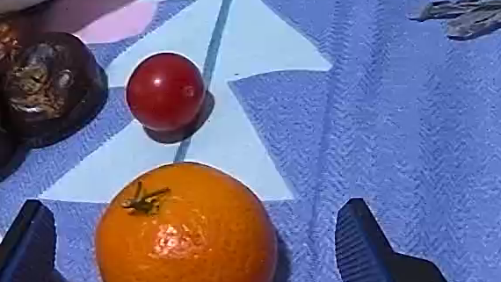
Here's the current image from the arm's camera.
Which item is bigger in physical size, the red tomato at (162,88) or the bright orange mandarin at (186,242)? bright orange mandarin
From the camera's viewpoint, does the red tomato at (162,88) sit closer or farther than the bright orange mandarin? farther
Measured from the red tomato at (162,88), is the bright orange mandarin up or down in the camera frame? down
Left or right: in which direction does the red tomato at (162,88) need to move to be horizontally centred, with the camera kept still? right
